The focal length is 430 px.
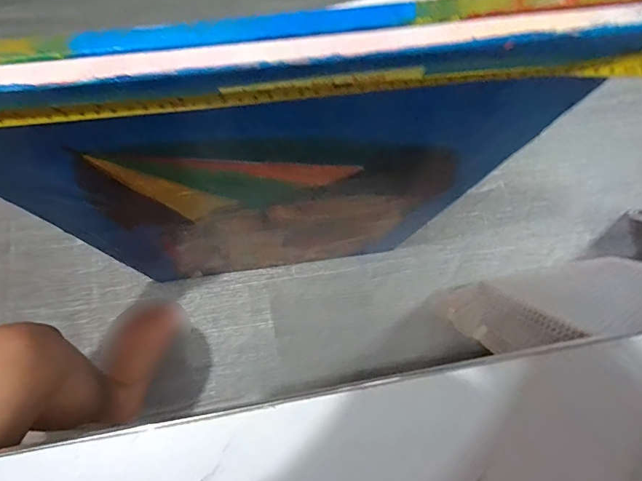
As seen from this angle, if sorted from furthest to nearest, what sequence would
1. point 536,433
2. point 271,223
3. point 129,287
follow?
point 129,287, point 271,223, point 536,433

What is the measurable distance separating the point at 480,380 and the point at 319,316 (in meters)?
0.658

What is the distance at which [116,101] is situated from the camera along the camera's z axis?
0.249 meters

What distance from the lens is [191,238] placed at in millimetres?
585

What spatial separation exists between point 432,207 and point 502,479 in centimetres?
40.2

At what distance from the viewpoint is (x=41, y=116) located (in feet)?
0.820

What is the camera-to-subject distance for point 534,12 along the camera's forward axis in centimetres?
26.0

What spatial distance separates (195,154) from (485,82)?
22.0 centimetres

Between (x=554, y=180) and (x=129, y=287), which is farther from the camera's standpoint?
(x=554, y=180)

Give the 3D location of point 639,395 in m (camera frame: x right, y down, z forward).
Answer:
(0.173, 0.083, 0.266)

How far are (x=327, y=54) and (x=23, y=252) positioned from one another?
2.917 feet

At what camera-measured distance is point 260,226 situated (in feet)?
1.917

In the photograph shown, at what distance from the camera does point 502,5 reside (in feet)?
0.847

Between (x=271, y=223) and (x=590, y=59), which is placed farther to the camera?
(x=271, y=223)

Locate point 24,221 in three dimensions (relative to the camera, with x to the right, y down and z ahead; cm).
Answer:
(-62.5, -4.1, 86.0)

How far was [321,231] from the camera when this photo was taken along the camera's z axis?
671 mm

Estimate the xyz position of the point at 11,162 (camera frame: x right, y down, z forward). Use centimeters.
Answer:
(-23.8, -6.0, 30.9)

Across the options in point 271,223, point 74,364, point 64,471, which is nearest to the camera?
point 64,471

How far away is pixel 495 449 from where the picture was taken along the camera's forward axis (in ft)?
0.825

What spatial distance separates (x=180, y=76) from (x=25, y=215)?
819 mm

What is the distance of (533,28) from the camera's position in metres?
0.257

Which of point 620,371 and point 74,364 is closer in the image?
point 620,371

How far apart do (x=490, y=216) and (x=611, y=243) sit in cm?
25.6
